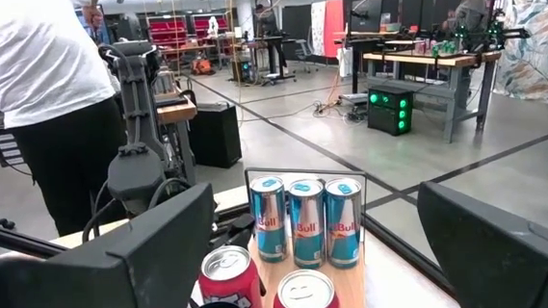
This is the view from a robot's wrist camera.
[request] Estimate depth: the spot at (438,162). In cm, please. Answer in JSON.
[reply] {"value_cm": 270.8}
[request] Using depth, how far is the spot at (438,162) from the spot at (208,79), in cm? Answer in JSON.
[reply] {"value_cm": 376.2}
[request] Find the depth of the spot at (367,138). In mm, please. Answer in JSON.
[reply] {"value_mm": 3415}
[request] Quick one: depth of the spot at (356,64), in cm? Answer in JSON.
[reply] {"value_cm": 428.3}
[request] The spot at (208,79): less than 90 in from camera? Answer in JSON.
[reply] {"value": false}
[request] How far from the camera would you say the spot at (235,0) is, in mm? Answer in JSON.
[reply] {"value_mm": 4736}
